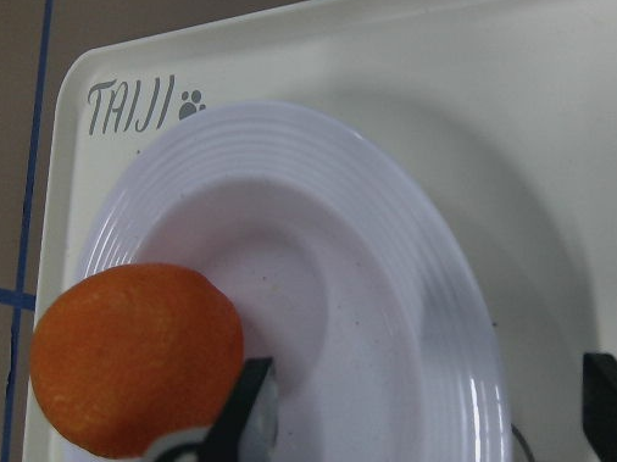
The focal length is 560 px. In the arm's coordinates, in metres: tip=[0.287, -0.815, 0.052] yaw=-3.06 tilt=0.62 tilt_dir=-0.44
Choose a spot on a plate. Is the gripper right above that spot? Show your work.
Plate: pixel (345, 273)
Spot straight below the gripper: (452, 369)
Gap right in the image ≈ -0.056 m
Gap up in the image ≈ 0.031 m
Image right, in the arm's axes = (cos(yaw), sin(yaw)) = (cos(-3.06), sin(-3.06)) = (-0.997, -0.082)
Image up, in the arm's axes = (-sin(yaw), cos(yaw)) = (0.082, -0.997)
Move = gap right · image right + gap up · image up = -0.056 · (-0.997, -0.082) + 0.031 · (0.082, -0.997) = (0.058, -0.026) m
Target = tip + move = (0.287, -0.815) + (0.058, -0.026) = (0.345, -0.841) m
Length of the move = √(0.058² + (-0.026)²) = 0.064 m
Lined up (within 0.02 m)? 0.064 ≥ 0.02, so no
